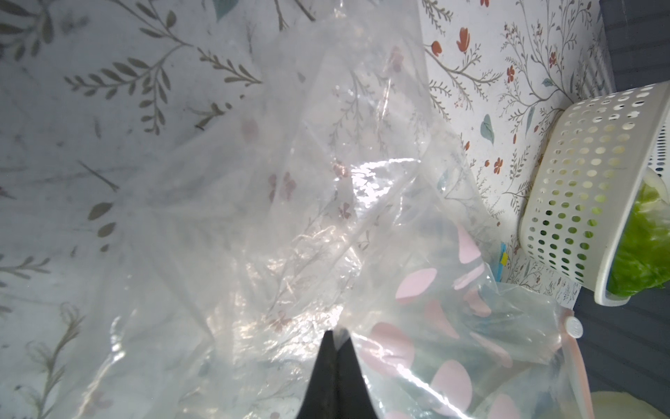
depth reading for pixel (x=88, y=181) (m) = 0.089
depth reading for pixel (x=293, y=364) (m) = 0.160
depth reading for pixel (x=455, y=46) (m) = 0.175
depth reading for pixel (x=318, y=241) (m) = 0.149
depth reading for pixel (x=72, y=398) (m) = 0.101
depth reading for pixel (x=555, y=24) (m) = 0.245
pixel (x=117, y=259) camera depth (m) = 0.099
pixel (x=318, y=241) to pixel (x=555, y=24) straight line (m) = 0.328
